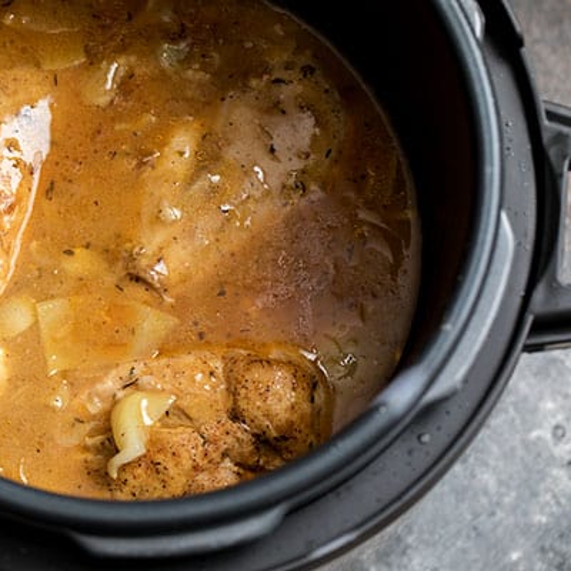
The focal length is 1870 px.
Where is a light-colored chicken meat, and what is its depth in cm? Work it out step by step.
Location: (230, 179)
Endpoints: (142, 276), (319, 82)
Size in pixels = √((319 − 142)² + (276 − 82)²) = 263 px
Actual size ≈ 10.1 cm
Distance from the camera = focal length × actual size ÷ size in pixels = 1870 × 10.1 ÷ 263 = 71.8 cm
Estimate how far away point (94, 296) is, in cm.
70.3
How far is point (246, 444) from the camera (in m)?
0.679
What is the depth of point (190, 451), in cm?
67.1
